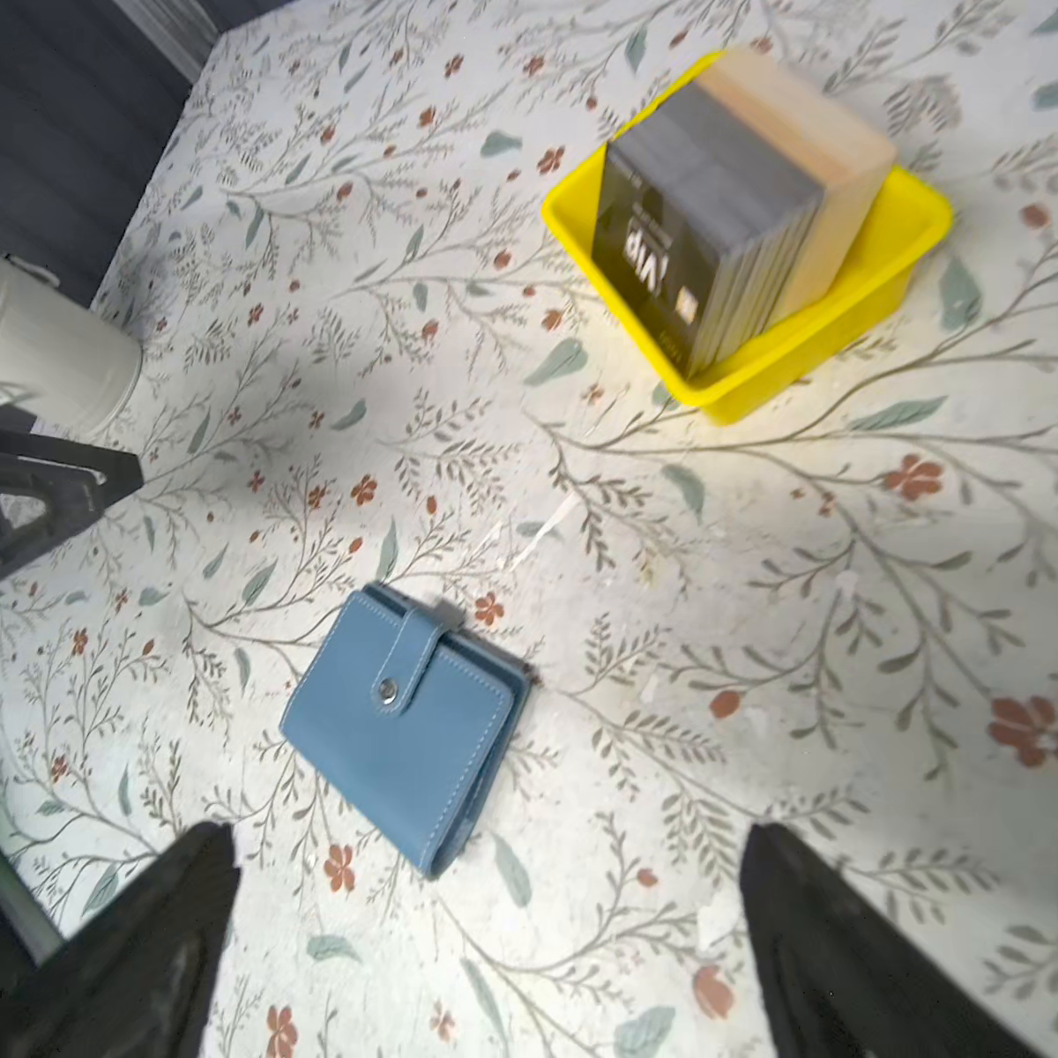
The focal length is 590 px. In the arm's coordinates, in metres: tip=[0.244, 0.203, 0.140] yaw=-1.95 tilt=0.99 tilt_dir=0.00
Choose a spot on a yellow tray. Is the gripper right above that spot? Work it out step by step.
Yellow tray: pixel (820, 347)
Going straight down, the gripper lands at: (684, 835)
Gap right in the picture: about 0.069 m
Gap up in the picture: about 0.147 m
Picture right, in the arm's axes = (cos(yaw), sin(yaw)) = (cos(-1.95), sin(-1.95)) = (-0.370, -0.929)
Picture up, in the arm's axes = (-sin(yaw), cos(yaw)) = (0.929, -0.370)
Move = gap right * picture right + gap up * picture up = 0.069 * (-0.370, -0.929) + 0.147 * (0.929, -0.370) = (0.111, -0.118) m
Target = tip + move = (0.244, 0.203) + (0.111, -0.118) = (0.355, 0.085) m
Distance to move = sqrt(0.111^2 + (-0.118)^2) = 0.162 m
Lined up (within 0.02 m)? 0.162 >= 0.02, so no
